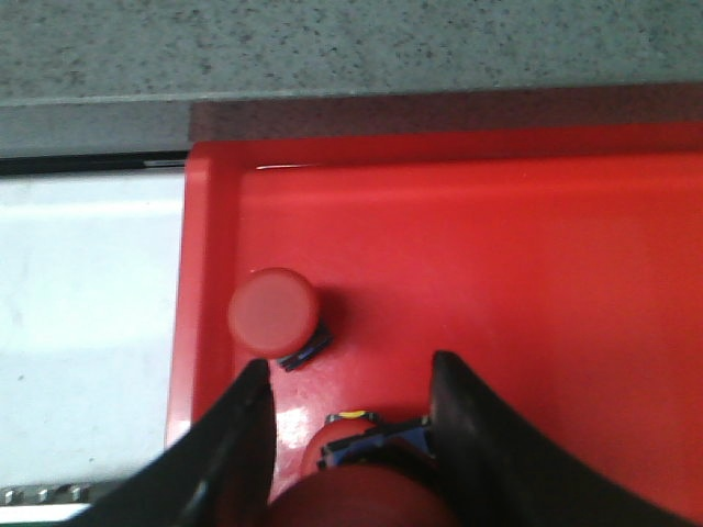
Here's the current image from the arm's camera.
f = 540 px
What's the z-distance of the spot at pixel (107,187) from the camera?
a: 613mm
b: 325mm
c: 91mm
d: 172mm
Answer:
b
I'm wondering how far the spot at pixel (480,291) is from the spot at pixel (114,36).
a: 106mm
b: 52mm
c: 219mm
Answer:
c
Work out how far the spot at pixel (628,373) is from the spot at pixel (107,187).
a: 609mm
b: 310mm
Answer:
b
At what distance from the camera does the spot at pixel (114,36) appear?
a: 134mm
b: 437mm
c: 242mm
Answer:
c
